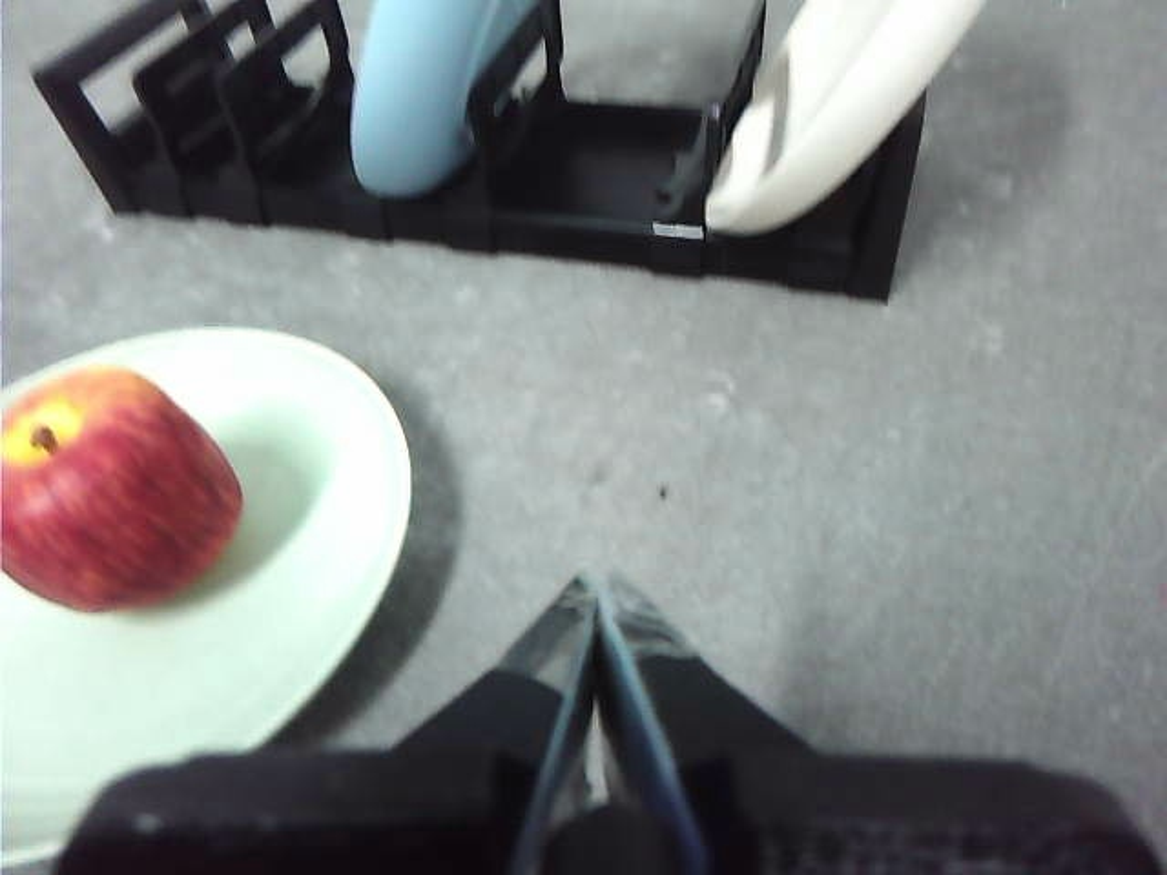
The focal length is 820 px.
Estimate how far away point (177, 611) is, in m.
0.275
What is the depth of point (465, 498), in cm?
29.8
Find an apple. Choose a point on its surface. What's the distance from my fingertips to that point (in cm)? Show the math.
Where the fingertips would meet: pixel (597, 593), depth: about 13.4 cm
Apple: pixel (123, 496), depth: about 23.3 cm
Forward = object depth - fingertip depth = 23.3 - 13.4 = 9.9 cm
Right of the fingertips: about -13.4 cm
Down from the fingertips: about -0.9 cm
Distance = sqrt(forward^2 + right^2 + down^2) = sqrt(9.9^2 + (-13.4)^2 + (-0.9)^2) = 16.7 cm
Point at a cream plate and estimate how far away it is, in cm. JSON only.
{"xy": [112, 693], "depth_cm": 25.7}
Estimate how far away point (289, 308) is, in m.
0.378
